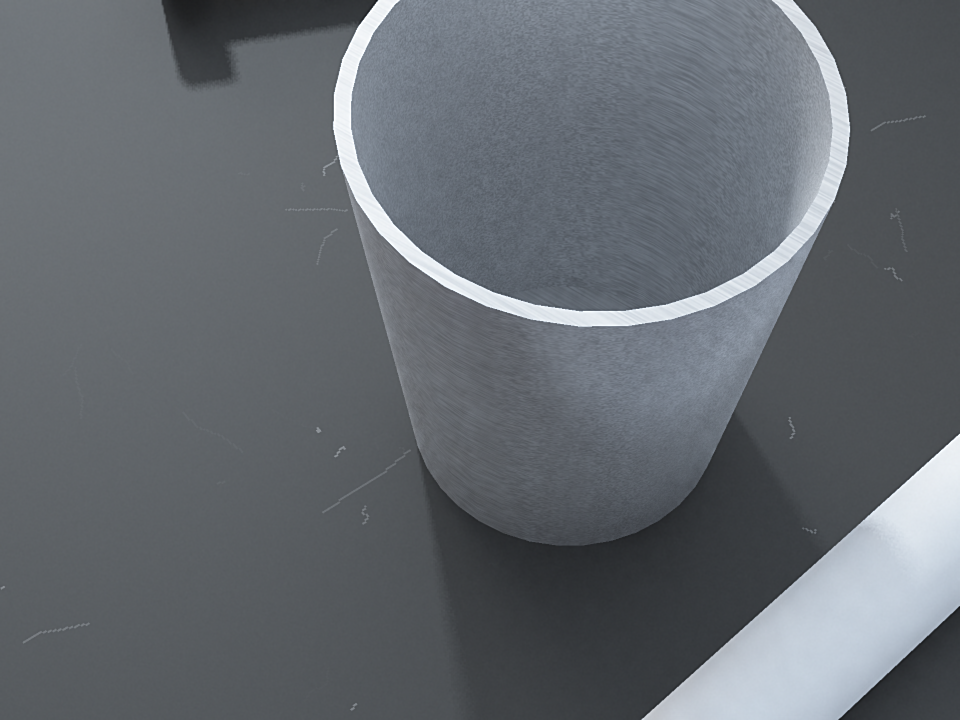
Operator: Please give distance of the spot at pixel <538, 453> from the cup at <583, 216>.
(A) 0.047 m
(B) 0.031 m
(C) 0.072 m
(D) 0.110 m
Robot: (C)
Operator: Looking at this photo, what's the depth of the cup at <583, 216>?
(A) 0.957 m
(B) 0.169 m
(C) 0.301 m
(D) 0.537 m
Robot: (D)
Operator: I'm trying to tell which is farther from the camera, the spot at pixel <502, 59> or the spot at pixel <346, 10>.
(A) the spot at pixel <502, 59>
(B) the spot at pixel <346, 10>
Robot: (B)
